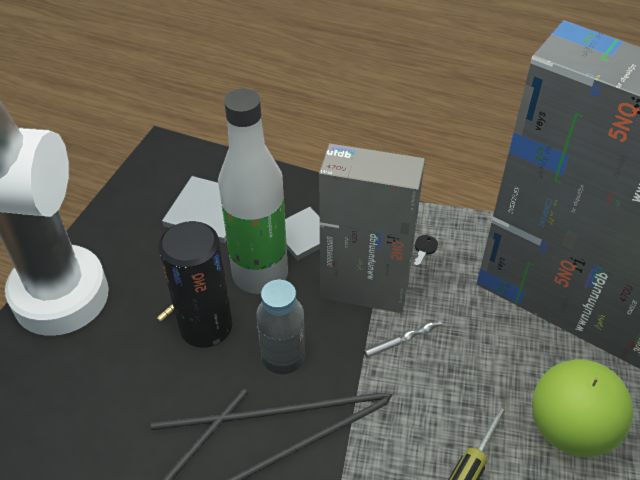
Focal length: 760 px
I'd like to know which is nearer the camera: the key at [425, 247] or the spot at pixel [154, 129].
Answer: The key at [425, 247].
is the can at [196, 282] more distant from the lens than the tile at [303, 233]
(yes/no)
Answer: No.
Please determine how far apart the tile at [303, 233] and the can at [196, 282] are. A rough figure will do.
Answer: Approximately 196 millimeters.
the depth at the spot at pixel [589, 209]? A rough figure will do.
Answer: Approximately 645 millimeters.
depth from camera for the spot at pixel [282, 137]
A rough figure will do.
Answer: Approximately 2203 millimeters.
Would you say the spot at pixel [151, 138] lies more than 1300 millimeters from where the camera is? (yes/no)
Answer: No.
